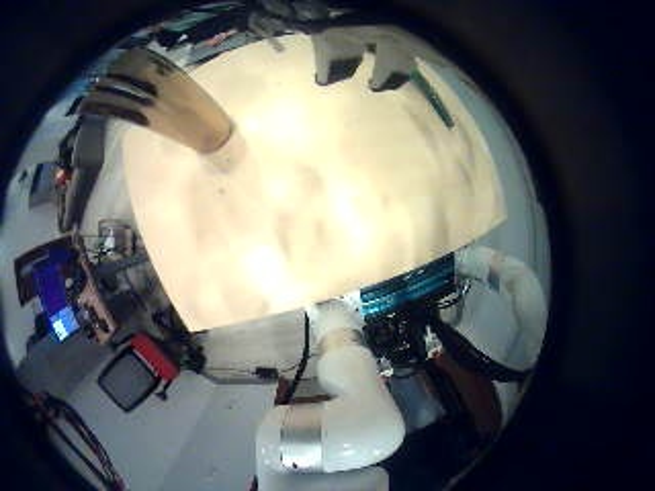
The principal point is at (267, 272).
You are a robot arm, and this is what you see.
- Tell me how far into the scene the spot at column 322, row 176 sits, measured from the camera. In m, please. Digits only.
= 0.240
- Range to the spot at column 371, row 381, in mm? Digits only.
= 137
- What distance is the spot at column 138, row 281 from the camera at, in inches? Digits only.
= 55.7
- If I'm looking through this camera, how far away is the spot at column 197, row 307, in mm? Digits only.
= 387
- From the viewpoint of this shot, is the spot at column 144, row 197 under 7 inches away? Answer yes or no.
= no
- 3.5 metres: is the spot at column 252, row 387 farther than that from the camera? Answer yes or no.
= no
